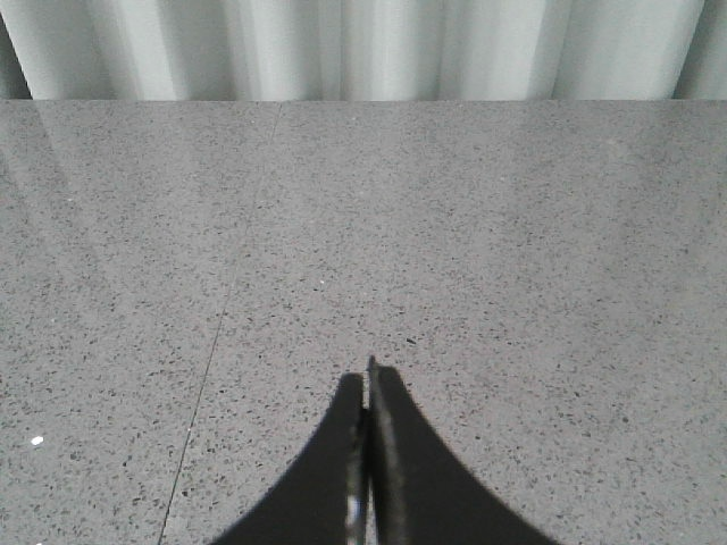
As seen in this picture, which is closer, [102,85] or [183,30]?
[183,30]

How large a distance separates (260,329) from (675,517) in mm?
245

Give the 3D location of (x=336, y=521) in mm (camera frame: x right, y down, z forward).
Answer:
(-3, 30, 65)

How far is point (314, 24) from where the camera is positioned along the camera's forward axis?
23.22 inches

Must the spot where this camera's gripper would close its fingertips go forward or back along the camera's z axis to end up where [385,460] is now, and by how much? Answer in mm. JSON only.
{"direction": "back", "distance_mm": 35}

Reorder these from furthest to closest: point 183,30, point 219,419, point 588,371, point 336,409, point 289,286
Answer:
point 183,30 → point 289,286 → point 588,371 → point 219,419 → point 336,409

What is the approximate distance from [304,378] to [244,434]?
47mm

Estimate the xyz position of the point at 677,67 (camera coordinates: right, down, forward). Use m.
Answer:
(0.348, -0.210, 0.618)

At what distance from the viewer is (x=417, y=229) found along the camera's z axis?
1.453ft

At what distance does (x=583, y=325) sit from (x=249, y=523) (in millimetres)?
338

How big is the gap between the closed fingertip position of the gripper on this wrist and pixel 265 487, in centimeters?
18.8

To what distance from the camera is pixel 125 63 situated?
61.7cm

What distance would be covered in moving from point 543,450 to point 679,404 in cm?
8.8

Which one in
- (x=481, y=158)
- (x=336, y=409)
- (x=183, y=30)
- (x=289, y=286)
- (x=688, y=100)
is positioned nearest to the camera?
(x=336, y=409)

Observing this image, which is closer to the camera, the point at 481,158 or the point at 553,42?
the point at 481,158

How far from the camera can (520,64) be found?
0.608 meters

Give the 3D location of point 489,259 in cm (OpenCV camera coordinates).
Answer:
(9.6, 0.0, 41.5)

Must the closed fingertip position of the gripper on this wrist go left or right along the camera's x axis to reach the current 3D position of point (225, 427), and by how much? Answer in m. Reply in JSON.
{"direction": "left", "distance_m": 0.076}

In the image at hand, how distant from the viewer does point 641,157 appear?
0.534 metres

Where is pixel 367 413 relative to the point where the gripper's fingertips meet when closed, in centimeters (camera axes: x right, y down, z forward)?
(-0.2, -0.6, -2.2)

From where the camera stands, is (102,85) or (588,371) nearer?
(588,371)

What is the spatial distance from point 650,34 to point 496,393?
0.472 m

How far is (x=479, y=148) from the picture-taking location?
1.792 ft

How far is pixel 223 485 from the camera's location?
27.9 centimetres

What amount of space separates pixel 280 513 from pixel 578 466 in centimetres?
26.3

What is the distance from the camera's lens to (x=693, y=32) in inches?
23.67

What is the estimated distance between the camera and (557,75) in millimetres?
646
